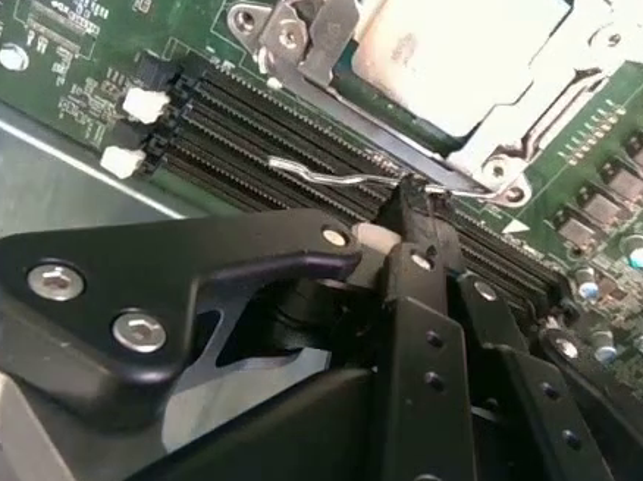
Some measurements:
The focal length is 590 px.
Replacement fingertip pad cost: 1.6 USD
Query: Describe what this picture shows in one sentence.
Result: A black mechanical gripper reaches over a green computer motherboard, with its fingertips at a bent metal lever beside the processor socket and a row of long black memory slots.
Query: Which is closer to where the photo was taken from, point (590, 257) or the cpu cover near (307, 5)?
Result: The cpu cover near (307, 5).
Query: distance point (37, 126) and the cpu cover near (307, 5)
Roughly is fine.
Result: 94 millimetres.
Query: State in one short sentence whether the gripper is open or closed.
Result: The gripper looks closed, with its fingertips together.
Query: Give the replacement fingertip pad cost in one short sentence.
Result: The replacement fingertip pad costs 1.6 USD.
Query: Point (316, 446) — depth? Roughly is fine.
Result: 71 millimetres.
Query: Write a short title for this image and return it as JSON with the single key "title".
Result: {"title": "Robotic Gripper Working on a Computer Motherboard"}
